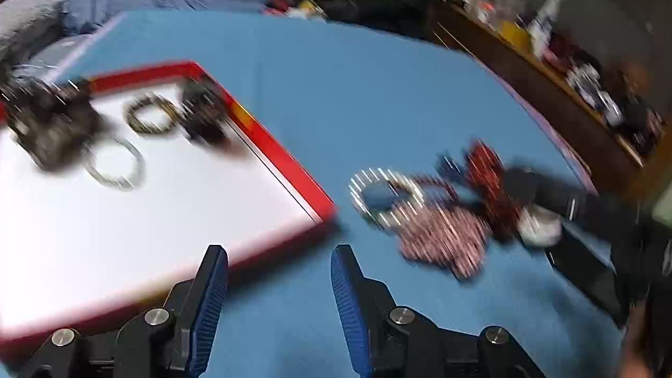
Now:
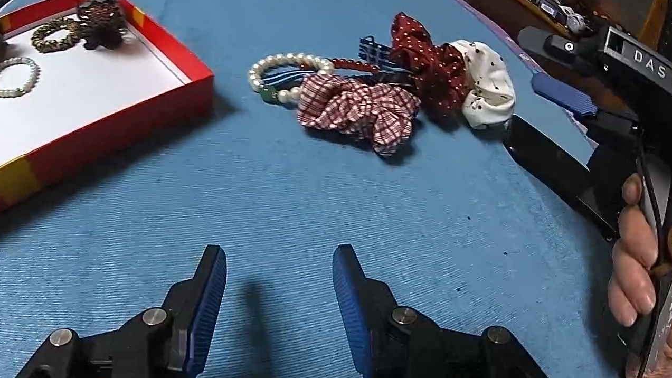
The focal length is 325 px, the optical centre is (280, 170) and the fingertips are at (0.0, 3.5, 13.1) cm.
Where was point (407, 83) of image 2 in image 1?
[481, 211]
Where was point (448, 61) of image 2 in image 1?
[515, 193]
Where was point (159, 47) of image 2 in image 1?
[269, 157]
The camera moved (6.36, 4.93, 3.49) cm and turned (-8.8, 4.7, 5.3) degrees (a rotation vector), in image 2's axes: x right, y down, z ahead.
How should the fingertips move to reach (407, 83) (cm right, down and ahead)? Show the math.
Match in image 1: (481, 211)
Lens distortion: too large to triangulate
Depth ≈ 23.3 cm
Right of the camera ≈ 9.9 cm
Down from the camera ≈ -6.8 cm
Offset = (right, down, depth) - fingertips = (9.9, -6.8, 23.3) - (0.0, 3.5, 13.1) = (9.9, -10.3, 10.2) cm
Between the fingers? no
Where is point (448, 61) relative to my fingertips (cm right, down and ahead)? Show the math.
Match in image 1: (515, 193)
Lens distortion: too large to triangulate
Depth ≈ 22.1 cm
Right of the camera ≈ 13.3 cm
Down from the camera ≈ -8.6 cm
Offset = (right, down, depth) - fingertips = (13.3, -8.6, 22.1) - (0.0, 3.5, 13.1) = (13.3, -12.1, 9.0) cm
Between the fingers? no
